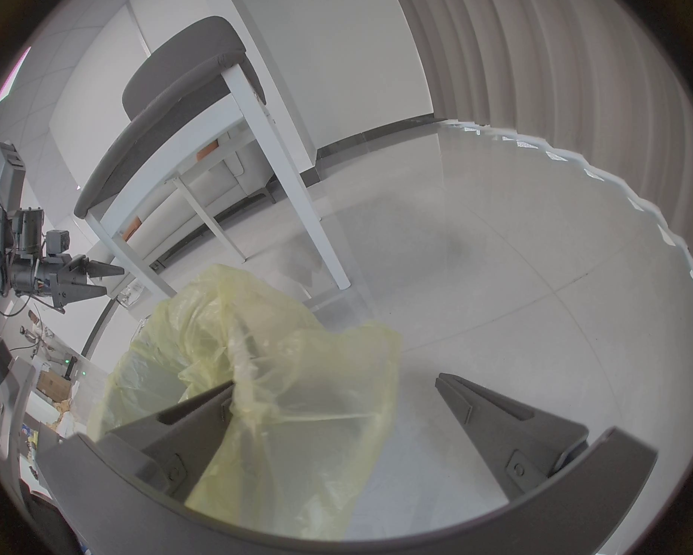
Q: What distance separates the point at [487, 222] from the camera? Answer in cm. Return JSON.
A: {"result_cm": 40.0}
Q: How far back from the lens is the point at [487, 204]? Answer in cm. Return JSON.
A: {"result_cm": 44.4}
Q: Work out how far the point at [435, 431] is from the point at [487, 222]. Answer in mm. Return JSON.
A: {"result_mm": 450}
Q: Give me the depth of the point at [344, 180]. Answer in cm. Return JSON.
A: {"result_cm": 91.4}
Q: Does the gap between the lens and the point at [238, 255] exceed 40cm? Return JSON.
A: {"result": true}
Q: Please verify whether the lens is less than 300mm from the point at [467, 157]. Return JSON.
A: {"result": false}
